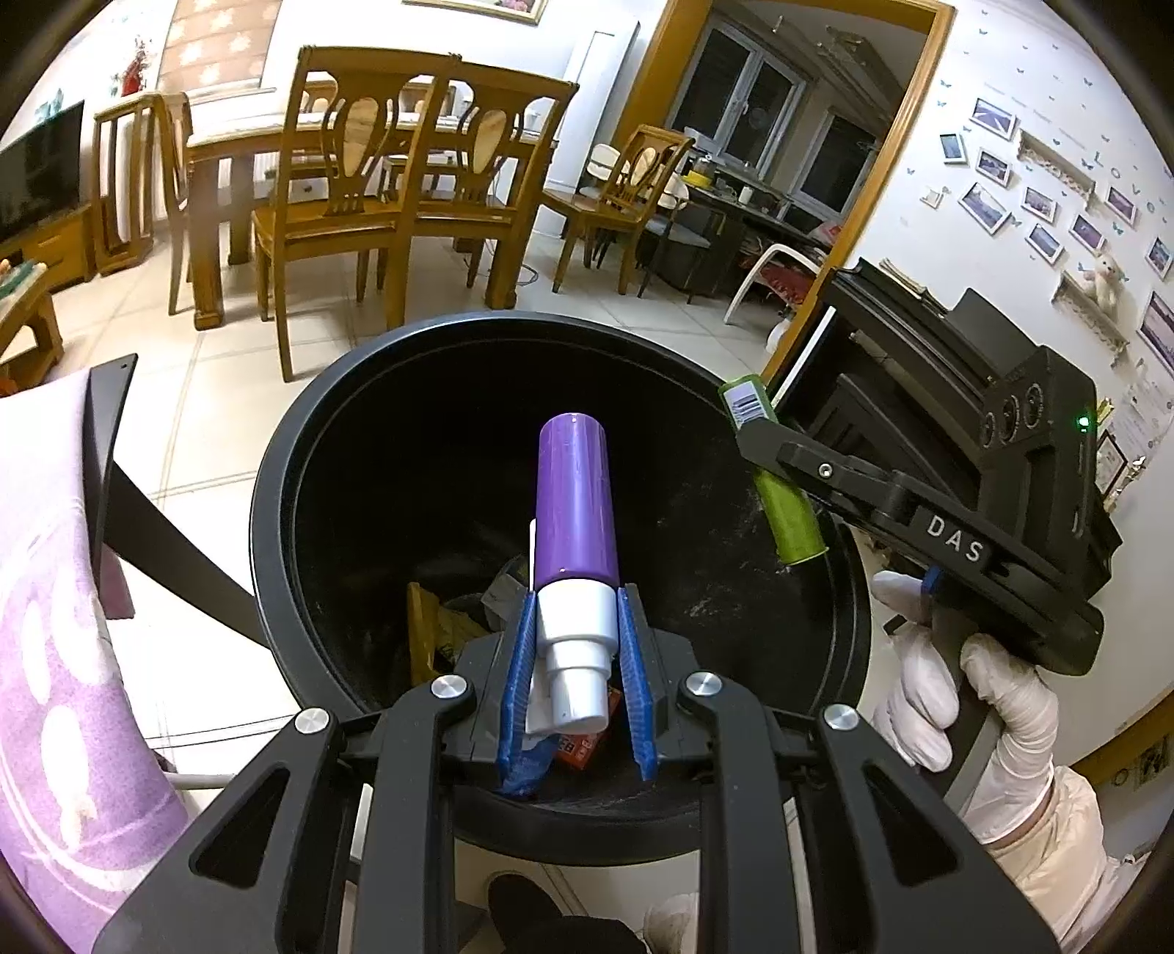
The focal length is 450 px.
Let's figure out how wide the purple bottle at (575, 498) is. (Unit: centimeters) Close to 2.3 cm.
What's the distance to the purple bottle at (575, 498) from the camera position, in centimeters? It's roughly 14.0 cm from the lens.
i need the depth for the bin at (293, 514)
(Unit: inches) 5.5 in, roughly.
